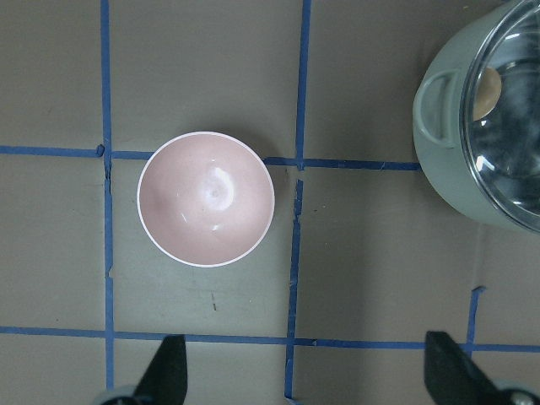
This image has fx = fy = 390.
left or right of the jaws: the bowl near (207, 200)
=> left
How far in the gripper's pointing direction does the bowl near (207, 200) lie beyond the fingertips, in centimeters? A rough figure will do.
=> 33 centimeters
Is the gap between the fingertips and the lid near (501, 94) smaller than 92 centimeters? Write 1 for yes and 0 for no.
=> 1
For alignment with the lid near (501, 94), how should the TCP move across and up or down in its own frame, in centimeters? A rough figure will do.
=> 25 centimeters right / 15 centimeters up
